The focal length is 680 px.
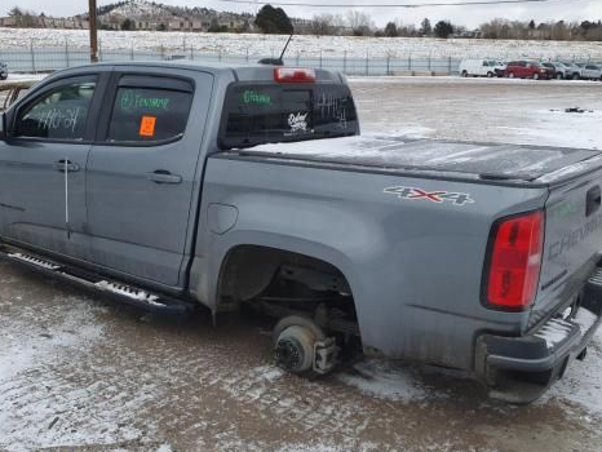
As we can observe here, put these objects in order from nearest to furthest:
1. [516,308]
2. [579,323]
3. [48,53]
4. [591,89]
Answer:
[516,308] < [579,323] < [591,89] < [48,53]

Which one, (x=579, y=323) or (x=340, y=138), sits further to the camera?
(x=340, y=138)

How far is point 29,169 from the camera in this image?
5.06 metres

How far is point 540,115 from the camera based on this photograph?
23319mm

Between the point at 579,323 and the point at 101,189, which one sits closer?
the point at 579,323

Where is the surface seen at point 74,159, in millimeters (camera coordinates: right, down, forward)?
(-1589, -466, 4689)

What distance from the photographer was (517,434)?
3.52 meters

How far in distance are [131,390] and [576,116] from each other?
71.7 feet

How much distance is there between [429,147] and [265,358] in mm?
1754

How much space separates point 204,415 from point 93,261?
5.44ft

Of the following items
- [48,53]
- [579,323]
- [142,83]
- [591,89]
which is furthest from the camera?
[48,53]

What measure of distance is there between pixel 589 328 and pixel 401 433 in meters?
1.18

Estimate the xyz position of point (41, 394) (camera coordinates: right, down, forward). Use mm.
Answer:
(-1445, 940, 3734)

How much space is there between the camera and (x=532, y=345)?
10.0ft

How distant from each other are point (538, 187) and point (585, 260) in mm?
1167

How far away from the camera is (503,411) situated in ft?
12.3

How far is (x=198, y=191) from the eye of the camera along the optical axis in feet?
13.1

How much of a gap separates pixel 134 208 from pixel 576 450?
2.88m

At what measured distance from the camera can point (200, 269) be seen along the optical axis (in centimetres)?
408

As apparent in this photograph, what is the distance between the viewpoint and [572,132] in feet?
59.0

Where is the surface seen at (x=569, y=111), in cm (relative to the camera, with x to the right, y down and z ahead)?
(962, -411, 2458)

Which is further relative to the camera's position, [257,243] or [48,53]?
[48,53]

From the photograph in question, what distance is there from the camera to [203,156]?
400cm
